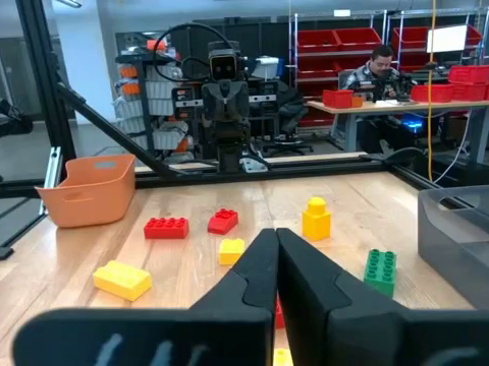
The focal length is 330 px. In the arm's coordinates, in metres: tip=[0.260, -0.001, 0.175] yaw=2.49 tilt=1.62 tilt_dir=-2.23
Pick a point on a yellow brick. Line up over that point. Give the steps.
Yellow brick: at (121, 280)
Going straight down, the gripper lands: below the picture
Error right in the picture ≈ -0.159 m
Error up in the picture ≈ 0.231 m
Picture right, in the arm's axes = (cos(yaw), sin(yaw)) = (cos(2.49), sin(2.49)) = (-0.795, 0.606)
Picture up, in the arm's axes = (-sin(yaw), cos(yaw)) = (-0.606, -0.795)
Move = error right × picture right + error up × picture up = -0.159 × (-0.795, 0.606) + 0.231 × (-0.606, -0.795) = (-0.014, -0.280) m
Target = tip + move = (0.260, -0.001) + (-0.014, -0.280) = (0.246, -0.281) m
Length of the move = √((-0.014)² + (-0.280)²) = 0.280 m
Lined up before the move (within 0.02 m)? 0.280 ≥ 0.02, so no
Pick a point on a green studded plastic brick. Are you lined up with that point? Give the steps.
Green studded plastic brick: at (379, 278)
Going straight down, the gripper lands: below the picture
Error right in the picture ≈ 0.130 m
Error up in the picture ≈ 0.212 m
Picture right, in the arm's axes = (cos(yaw), sin(yaw)) = (cos(2.49), sin(2.49)) = (-0.795, 0.606)
Picture up, in the arm's axes = (-sin(yaw), cos(yaw)) = (-0.606, -0.795)
Move = error right × picture right + error up × picture up = 0.130 × (-0.795, 0.606) + 0.212 × (-0.606, -0.795) = (-0.232, -0.090) m
Target = tip + move = (0.260, -0.001) + (-0.232, -0.090) = (0.028, -0.091) m
Length of the move = √((-0.232)² + (-0.090)²) = 0.249 m
Lined up (within 0.02 m)? 0.249 ≥ 0.02, so no
